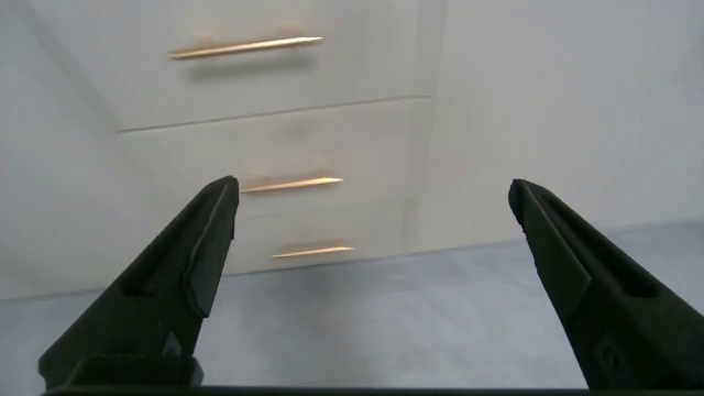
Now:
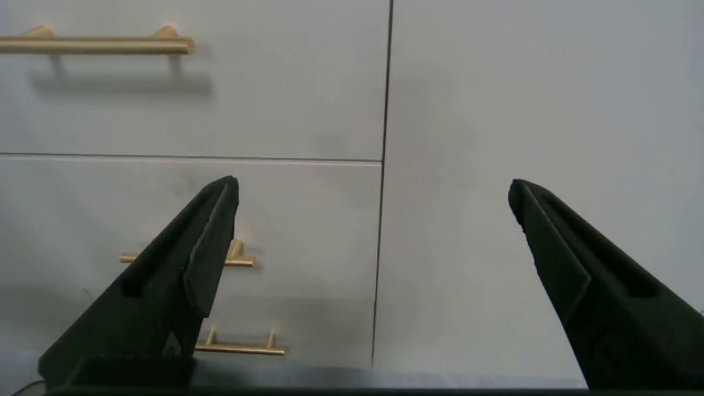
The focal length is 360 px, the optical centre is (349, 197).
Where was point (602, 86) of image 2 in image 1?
[555, 50]
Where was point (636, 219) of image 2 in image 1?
[581, 125]
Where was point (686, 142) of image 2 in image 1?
[605, 75]
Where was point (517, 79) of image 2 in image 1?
[509, 52]
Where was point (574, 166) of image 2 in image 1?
[543, 97]
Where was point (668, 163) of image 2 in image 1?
[596, 88]
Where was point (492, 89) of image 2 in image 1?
[494, 59]
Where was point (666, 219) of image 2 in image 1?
[599, 123]
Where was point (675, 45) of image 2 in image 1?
[592, 24]
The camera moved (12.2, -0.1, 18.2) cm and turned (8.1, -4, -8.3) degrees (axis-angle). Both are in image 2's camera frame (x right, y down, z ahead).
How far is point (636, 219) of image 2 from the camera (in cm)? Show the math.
Match in image 1: (581, 125)
Lens distortion: small
Without the rotation = (581, 125) rotated by (-8.1, 4, 8.3) degrees = (620, 212)
Parallax in x = 620 − 636 = -16 px
Pixels from centre = 620 − 349 = 271 px
Depth = (focal length × move right − pixels from centre × move ahead) / parallax = (360 × 12.2 − 271 × 18.2) / (-16) = (4392 − 4932.2) / (-16) = -540.2 / (-16) = 33.8 cm
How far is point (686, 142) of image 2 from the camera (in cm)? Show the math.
Match in image 1: (605, 75)
Lens distortion: small
Without the rotation = (605, 75) rotated by (-8.1, 4, 8.3) degrees = (648, 165)
Parallax in x = 648 − 686 = -38 px
Pixels from centre = 648 − 349 = 299 px
Depth = (focal length × move right − pixels from centre × move ahead) / parallax = (360 × 12.2 − 299 × 18.2) / (-38) = (4392 − 5441.8) / (-38) = -1049.8 / (-38) = 27.6 cm
